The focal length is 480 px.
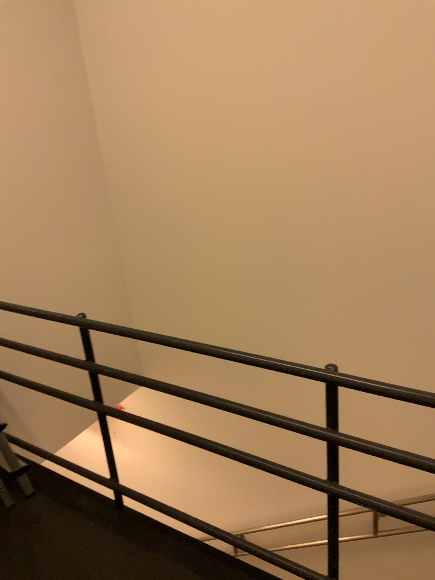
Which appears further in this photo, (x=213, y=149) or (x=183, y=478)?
(x=183, y=478)

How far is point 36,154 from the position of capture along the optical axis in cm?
265

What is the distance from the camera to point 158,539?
1876 mm

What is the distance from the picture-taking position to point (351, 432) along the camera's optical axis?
273 cm

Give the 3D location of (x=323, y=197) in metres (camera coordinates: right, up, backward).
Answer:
(0.53, 0.42, -2.36)

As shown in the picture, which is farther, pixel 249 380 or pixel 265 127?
pixel 249 380

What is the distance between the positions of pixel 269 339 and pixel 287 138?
3.75 feet

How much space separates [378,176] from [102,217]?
1761 mm

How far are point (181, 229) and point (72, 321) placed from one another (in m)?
1.38

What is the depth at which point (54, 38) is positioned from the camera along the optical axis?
8.80ft

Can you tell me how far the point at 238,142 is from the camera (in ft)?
8.22

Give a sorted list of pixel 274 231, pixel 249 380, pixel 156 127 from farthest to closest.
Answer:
pixel 249 380
pixel 156 127
pixel 274 231

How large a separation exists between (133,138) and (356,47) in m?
1.37

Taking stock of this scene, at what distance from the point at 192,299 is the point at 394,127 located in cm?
155

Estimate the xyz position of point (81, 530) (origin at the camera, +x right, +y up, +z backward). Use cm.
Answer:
(-54, -99, -194)

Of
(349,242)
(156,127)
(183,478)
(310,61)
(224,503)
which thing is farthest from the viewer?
(183,478)

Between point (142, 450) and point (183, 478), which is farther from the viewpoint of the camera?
point (142, 450)

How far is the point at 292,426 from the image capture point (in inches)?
52.9

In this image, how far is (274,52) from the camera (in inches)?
88.2

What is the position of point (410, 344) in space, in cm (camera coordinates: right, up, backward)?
(95, -30, -236)

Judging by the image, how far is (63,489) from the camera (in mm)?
2143

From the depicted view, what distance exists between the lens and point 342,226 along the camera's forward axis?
2.36 metres

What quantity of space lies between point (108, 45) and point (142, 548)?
255 cm
